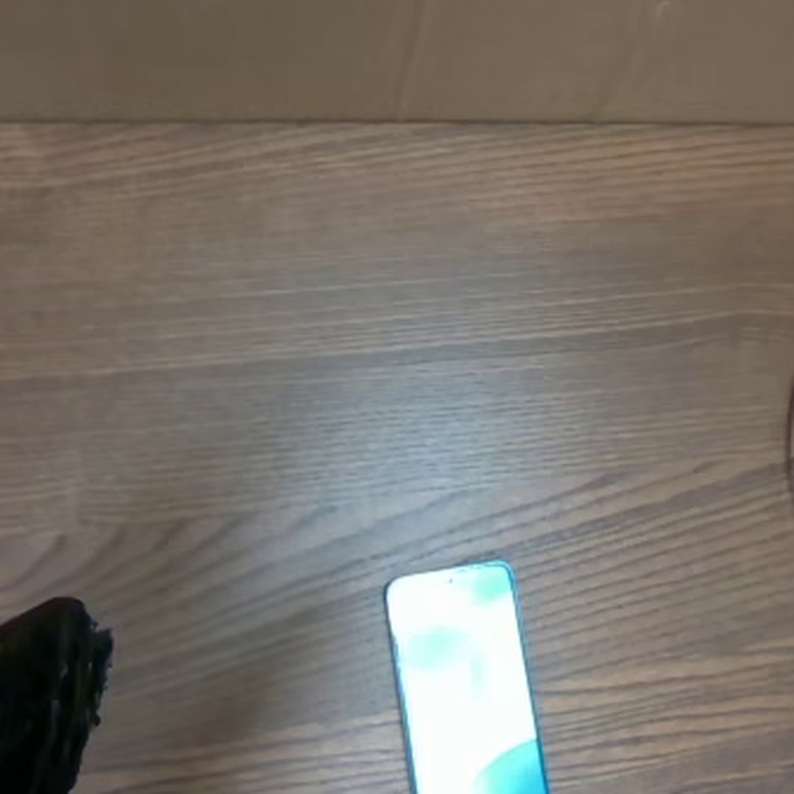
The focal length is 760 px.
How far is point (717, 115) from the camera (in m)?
0.579
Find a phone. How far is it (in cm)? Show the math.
Position in the image: (450, 607)
Endpoints: (400, 697), (527, 676)
Size in the image = √((527 - 400)² + (697 - 676)²) = 129 px
Actual size ≈ 7.4 cm
Depth = focal length × actual size / size in the image = 760 × 7.4 / 129 = 43.6 cm
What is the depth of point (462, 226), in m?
0.518
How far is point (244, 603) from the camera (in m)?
0.427
